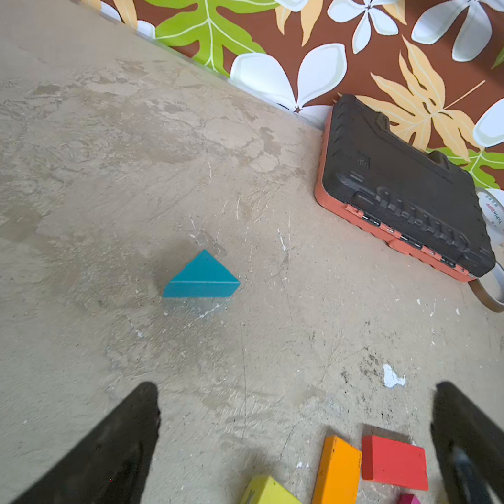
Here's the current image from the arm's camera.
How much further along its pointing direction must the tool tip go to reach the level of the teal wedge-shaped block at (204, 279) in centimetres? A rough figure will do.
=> 15 centimetres
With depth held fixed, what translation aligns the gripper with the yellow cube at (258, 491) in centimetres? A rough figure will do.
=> left by 2 centimetres, then down by 15 centimetres
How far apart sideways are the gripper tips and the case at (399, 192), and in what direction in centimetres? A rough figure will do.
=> right by 13 centimetres
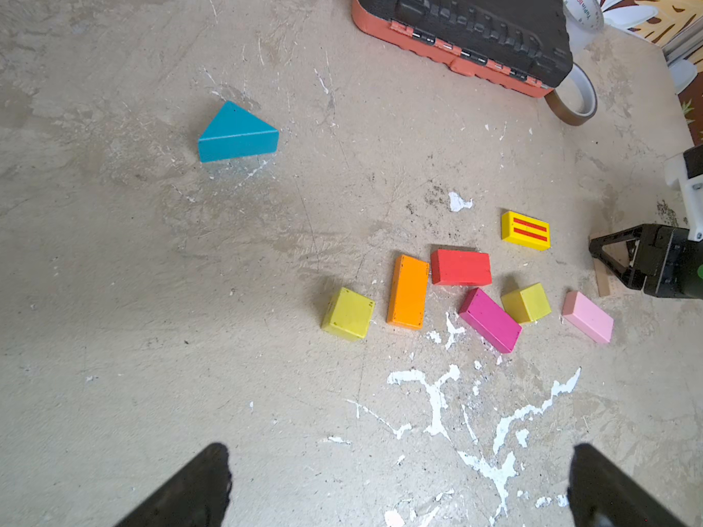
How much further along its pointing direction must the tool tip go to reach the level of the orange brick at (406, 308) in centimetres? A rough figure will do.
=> 19 centimetres
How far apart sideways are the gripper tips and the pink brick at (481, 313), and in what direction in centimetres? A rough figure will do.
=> right by 8 centimetres
